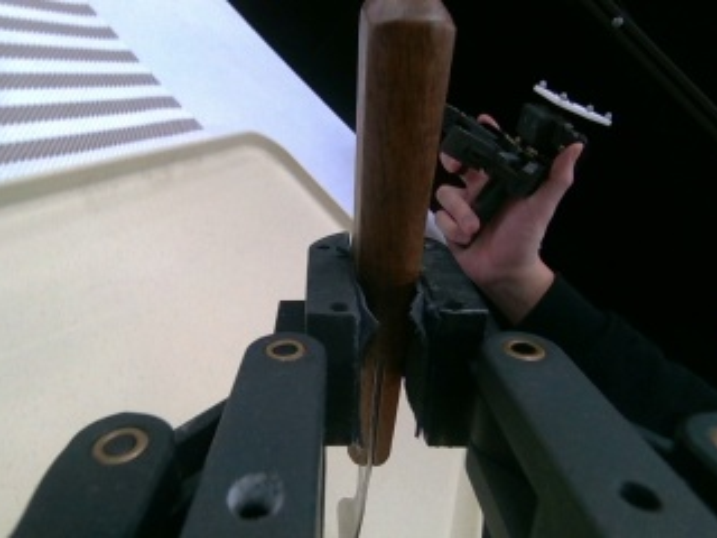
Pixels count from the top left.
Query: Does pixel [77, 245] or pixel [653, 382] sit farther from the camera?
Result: pixel [653, 382]
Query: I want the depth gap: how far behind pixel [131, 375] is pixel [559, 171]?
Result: 25.9 cm
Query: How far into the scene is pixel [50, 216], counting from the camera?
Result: 20.0 cm
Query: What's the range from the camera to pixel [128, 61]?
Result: 33.1 cm
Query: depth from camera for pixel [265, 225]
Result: 31.7 cm
